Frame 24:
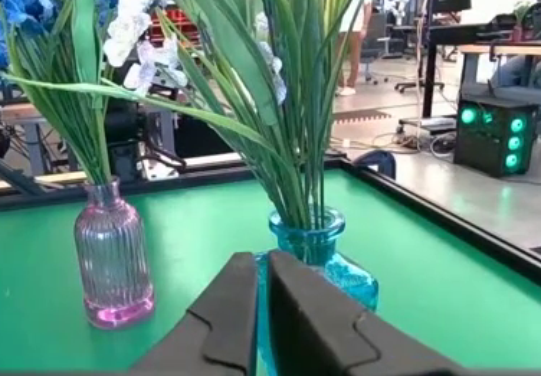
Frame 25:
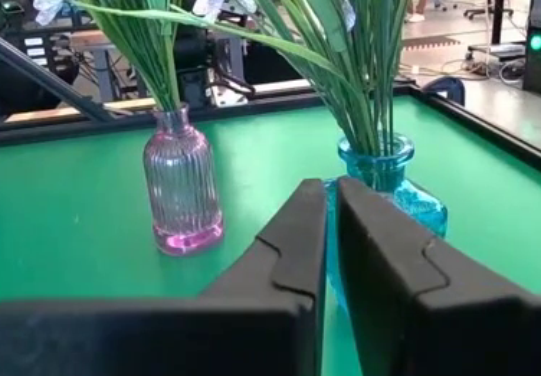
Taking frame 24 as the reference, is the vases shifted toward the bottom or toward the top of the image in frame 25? toward the top
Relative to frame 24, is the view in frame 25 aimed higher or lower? lower
